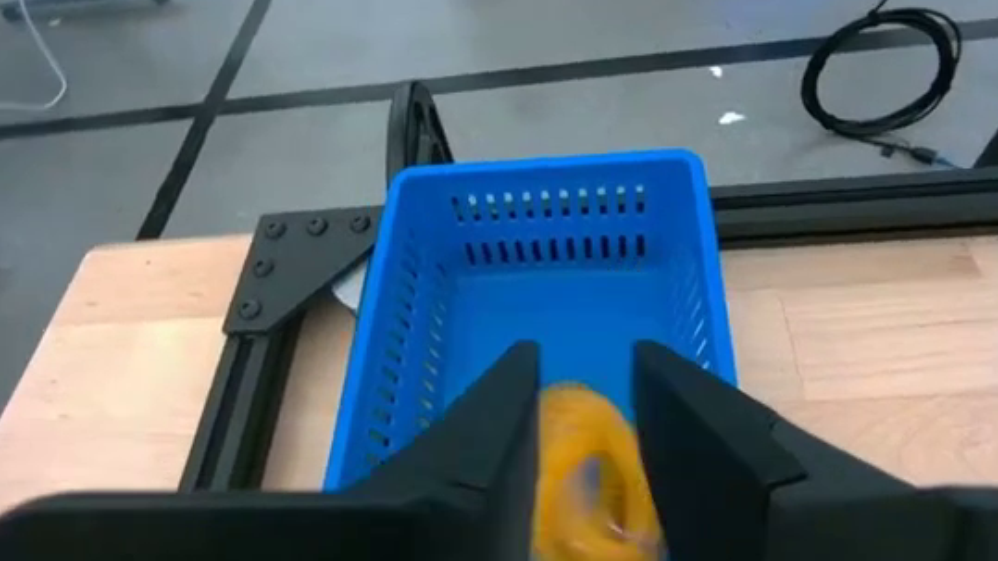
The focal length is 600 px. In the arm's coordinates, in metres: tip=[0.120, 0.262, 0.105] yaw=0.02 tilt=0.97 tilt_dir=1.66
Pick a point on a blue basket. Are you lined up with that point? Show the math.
Blue basket: at (547, 269)
Spot straight below the gripper: (590, 508)
Offset right in the picture ≈ -0.012 m
Offset up in the picture ≈ 0.093 m
Picture right, in the arm's axes = (cos(yaw), sin(yaw)) = (cos(0.02), sin(0.02)) = (1.000, 0.020)
Picture up, in the arm's axes = (-sin(yaw), cos(yaw)) = (-0.020, 1.000)
Move = offset right * picture right + offset up * picture up = -0.012 * (1.000, 0.020) + 0.093 * (-0.020, 1.000) = (-0.014, 0.093) m
Target = tip + move = (0.120, 0.262) + (-0.014, 0.093) = (0.106, 0.355) m
Distance to move = sqrt((-0.014)^2 + 0.093^2) = 0.094 m
Lined up (within 0.02 m)? 0.094 >= 0.02, so no
